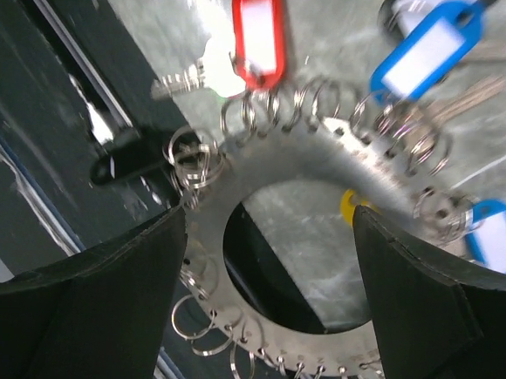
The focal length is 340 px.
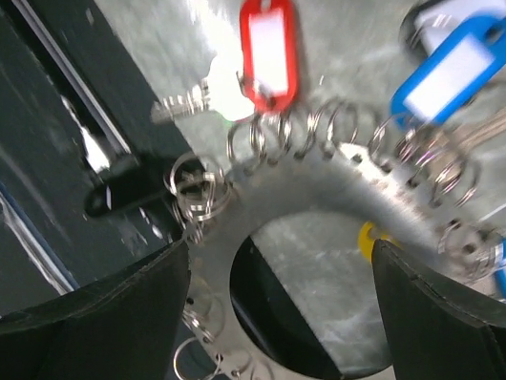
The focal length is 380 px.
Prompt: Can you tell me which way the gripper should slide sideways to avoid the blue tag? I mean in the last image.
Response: left

